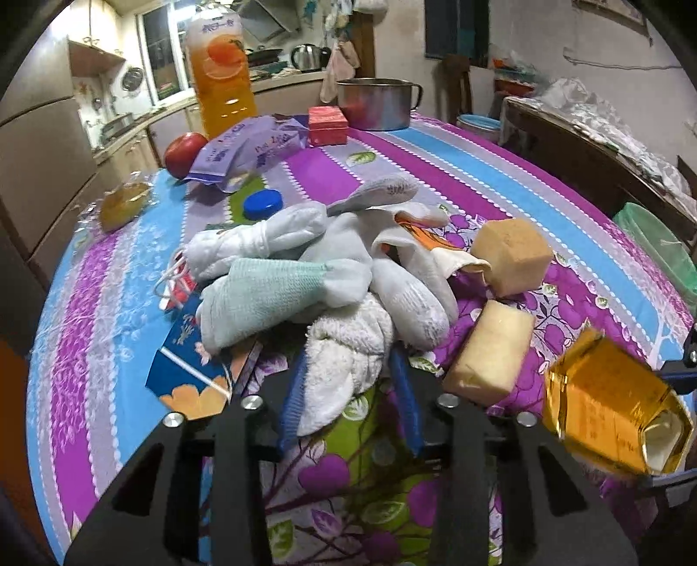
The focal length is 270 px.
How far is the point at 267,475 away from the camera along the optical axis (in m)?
0.100

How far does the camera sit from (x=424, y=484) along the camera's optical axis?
0.094 metres

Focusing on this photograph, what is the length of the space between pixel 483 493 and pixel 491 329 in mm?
89

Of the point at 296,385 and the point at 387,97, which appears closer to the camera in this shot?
the point at 296,385

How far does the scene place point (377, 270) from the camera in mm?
119

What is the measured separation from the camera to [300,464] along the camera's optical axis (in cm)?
10.4

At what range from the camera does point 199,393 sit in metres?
0.109

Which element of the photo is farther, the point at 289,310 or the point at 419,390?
the point at 289,310

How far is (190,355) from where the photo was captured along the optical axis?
0.119 m

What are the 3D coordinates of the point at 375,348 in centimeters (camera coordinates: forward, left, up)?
(10.7, -1.0, -2.5)

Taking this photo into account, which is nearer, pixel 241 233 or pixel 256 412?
pixel 256 412

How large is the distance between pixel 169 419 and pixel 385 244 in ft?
0.388

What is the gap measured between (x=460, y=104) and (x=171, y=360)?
1.784 metres

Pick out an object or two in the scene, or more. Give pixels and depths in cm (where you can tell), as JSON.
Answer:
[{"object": "blue bottle cap", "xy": [262, 203], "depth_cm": 22.5}, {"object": "green bin", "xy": [658, 248]}, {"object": "blue carton", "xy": [187, 362], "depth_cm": 11.7}, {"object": "white towel", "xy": [344, 366], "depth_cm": 10.4}, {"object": "purple wrapper", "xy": [248, 150], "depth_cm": 26.0}, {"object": "flowered tablecloth", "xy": [479, 174], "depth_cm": 28.1}]

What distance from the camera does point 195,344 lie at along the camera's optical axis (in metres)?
0.122

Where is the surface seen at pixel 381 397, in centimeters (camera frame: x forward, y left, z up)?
(12.5, -1.6, -5.5)

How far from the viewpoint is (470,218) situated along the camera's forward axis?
0.218m

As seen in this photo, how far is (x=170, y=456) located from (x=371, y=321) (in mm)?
90
